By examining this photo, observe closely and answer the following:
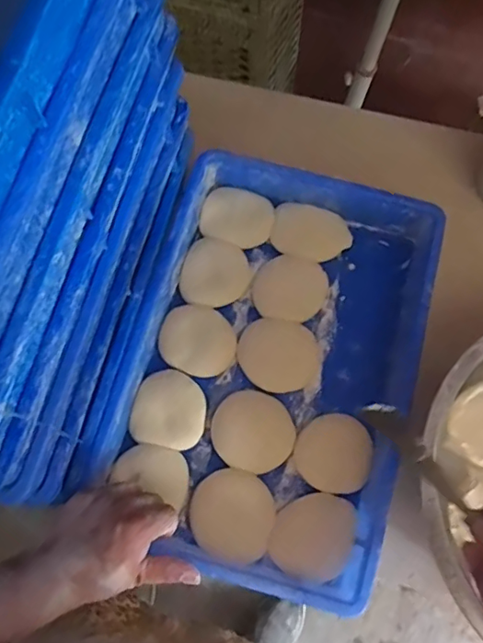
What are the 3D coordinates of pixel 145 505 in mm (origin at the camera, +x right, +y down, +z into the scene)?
(-90, 174, 496)

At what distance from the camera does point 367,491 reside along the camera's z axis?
570 millimetres

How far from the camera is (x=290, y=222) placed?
2.262ft

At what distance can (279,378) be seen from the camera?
626 mm

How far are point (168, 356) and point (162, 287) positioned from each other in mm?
82

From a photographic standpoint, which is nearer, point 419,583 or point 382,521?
point 382,521

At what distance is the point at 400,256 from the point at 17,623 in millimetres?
569

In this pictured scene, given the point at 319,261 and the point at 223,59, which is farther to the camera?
the point at 223,59

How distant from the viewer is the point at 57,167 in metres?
0.391

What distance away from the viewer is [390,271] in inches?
26.84

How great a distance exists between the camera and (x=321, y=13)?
4.356ft

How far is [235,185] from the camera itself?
69.9 cm

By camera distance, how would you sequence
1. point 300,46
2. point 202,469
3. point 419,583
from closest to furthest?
point 202,469, point 419,583, point 300,46

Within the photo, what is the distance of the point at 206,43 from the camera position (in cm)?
106.4

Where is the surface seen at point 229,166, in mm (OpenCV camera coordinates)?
(-15, -194, 684)

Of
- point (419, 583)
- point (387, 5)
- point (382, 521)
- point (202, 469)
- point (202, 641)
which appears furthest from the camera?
point (419, 583)

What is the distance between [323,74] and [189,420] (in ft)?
3.808

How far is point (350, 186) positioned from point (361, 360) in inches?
8.36

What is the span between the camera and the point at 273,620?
1.151m

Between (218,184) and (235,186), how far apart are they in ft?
0.072

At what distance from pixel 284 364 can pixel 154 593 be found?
79.9cm

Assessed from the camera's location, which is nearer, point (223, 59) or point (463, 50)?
point (223, 59)

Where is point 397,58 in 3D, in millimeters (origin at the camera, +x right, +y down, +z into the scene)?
(361, -606, 1259)
